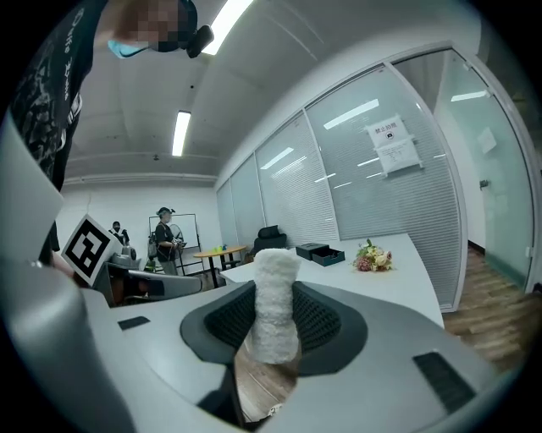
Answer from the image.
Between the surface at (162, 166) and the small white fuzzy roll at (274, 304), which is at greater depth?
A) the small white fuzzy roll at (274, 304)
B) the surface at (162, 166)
B
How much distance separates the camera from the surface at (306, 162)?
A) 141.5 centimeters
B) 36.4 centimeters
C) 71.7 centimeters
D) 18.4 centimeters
A
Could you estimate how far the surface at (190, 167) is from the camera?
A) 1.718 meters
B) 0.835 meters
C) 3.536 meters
C
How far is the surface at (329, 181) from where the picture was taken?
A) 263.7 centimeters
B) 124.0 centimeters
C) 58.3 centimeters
B
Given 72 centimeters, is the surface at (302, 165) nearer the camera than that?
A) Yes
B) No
B
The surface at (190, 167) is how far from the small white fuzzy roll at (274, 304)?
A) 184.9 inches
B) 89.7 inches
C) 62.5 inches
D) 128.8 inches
A
